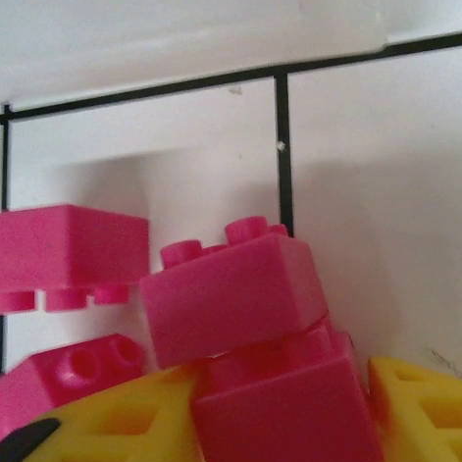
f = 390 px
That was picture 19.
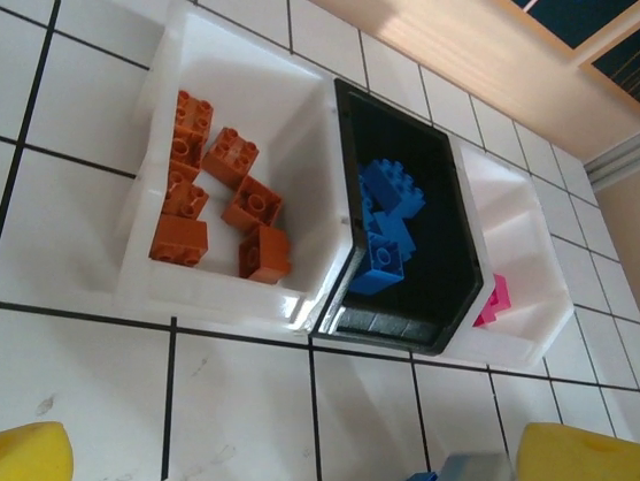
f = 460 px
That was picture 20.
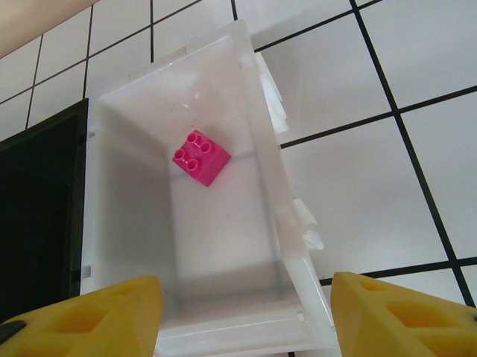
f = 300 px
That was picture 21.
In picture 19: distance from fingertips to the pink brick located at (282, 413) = 24 mm
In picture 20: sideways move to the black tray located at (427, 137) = right 112 mm
